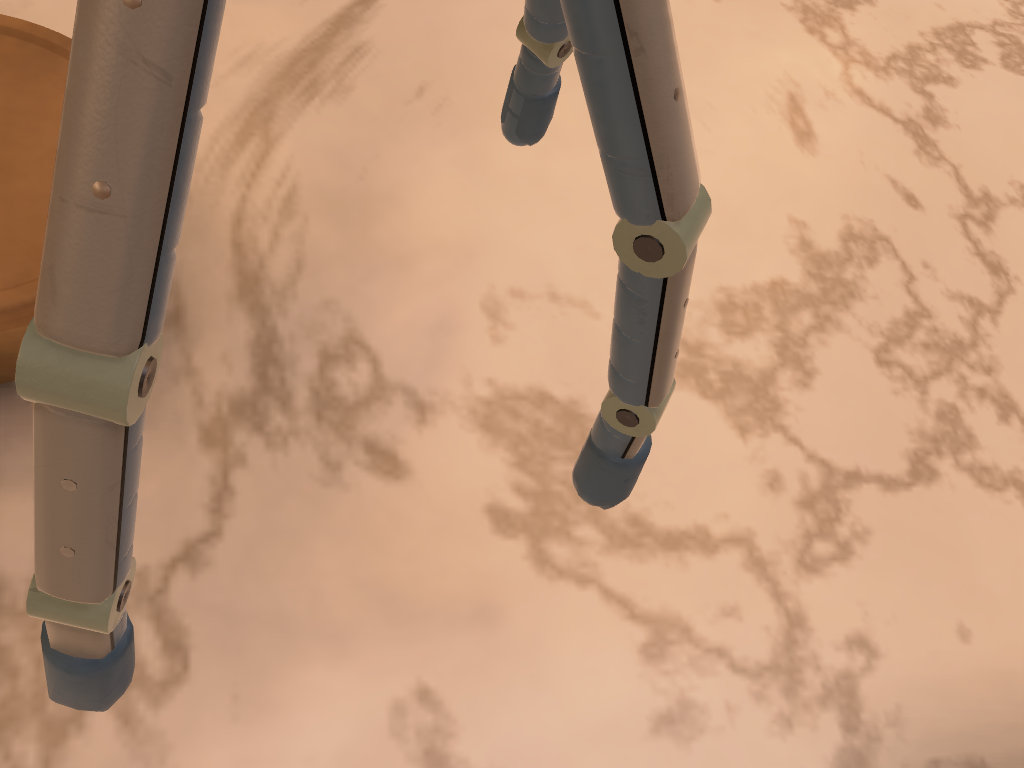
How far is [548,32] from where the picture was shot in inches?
9.61

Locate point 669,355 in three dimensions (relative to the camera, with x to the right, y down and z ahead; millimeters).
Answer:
(31, -6, 182)

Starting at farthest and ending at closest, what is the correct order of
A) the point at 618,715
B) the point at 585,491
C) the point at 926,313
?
1. the point at 926,313
2. the point at 618,715
3. the point at 585,491

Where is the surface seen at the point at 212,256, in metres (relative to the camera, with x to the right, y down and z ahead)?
(-0.096, -0.041, 0.302)

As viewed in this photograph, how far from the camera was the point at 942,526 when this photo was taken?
328 mm

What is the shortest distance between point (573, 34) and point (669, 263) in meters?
0.042

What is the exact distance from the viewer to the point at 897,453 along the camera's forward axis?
340mm

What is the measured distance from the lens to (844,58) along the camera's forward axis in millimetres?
459

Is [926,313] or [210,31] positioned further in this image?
[926,313]

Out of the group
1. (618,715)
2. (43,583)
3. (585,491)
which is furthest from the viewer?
(618,715)

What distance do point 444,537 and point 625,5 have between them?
0.178 m

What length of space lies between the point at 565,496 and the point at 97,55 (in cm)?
21.3

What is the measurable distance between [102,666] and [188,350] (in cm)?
13.8

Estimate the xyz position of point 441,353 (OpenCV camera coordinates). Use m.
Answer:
(-0.023, -0.010, 0.307)

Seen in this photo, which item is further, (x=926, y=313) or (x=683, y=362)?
(x=926, y=313)

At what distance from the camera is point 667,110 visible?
0.144 metres

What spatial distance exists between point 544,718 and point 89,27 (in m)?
0.209

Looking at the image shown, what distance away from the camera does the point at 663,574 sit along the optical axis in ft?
0.947

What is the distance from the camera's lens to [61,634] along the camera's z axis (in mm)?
154

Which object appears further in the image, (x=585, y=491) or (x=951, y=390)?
(x=951, y=390)

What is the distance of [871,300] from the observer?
0.377 meters

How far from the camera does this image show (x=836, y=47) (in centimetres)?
46.2

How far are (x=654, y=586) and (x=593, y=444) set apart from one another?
0.296 feet
